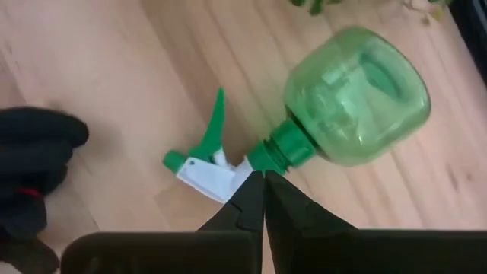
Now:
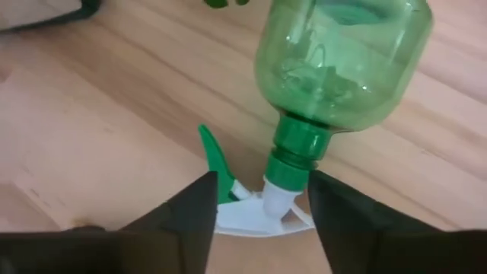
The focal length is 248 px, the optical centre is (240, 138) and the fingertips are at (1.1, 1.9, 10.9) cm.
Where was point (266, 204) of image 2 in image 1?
[236, 179]
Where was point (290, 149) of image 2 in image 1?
[279, 146]
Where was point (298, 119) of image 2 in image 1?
[299, 127]
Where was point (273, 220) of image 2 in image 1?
[231, 192]
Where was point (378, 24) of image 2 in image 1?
[392, 100]
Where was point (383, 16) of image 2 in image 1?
[399, 94]
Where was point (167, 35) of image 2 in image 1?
out of view
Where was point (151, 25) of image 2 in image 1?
out of view
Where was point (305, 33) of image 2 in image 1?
[342, 79]
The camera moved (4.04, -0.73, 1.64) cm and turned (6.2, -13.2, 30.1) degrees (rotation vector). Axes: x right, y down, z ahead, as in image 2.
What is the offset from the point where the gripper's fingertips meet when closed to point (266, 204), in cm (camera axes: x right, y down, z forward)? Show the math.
In image 1: (236, 179)
Lens distortion: small
Without the rotation = (236, 179) rotated by (-6.2, 13.2, -30.1) degrees = (322, 189)
Disparity in x = 322 - 266 = 56 px
Pixels from centre = 322 - 240 = 82 px
Depth = (focal length * move right - pixels from centre * move ahead) / disparity = (248 * 4.04 - 82 * 1.64) / 56 = (1001.92 - 134.48) / 56 = 867.44 / 56 = 15.5 cm
Right of the camera = (x - centre x) * depth / focal length = (266 - 240) * 15.5 / 248 = 1.6 cm
Down from the camera = (y - centre y) * depth / focal length = (204 - 138) * 15.5 / 248 = 4.1 cm
Offset = (right, down, depth) - fingertips = (1.6, 4.1, 15.5) - (1.1, 1.9, 10.9) = (0.5, 2.2, 4.6) cm
Is that point where the fingertips would close? no
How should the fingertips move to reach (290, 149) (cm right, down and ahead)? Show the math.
In image 1: (279, 146)
Lens distortion: small
Without the rotation = (279, 146) rotated by (-6.2, 13.2, -30.1) degrees = (344, 136)
Disparity in x = 344 - 290 = 54 px
Pixels from centre = 344 - 240 = 104 px
Depth = (focal length * move right - pixels from centre * move ahead) / disparity = (248 * 4.04 - 104 * 1.64) / 54 = (1001.92 - 170.56) / 54 = 831.36 / 54 = 15.4 cm
Right of the camera = (x - centre x) * depth / focal length = (290 - 240) * 15.4 / 248 = 3.1 cm
Down from the camera = (y - centre y) * depth / focal length = (149 - 138) * 15.4 / 248 = 0.7 cm
Offset = (right, down, depth) - fingertips = (3.1, 0.7, 15.4) - (1.1, 1.9, 10.9) = (2.0, -1.2, 4.5) cm
Is that point where the fingertips would close? no
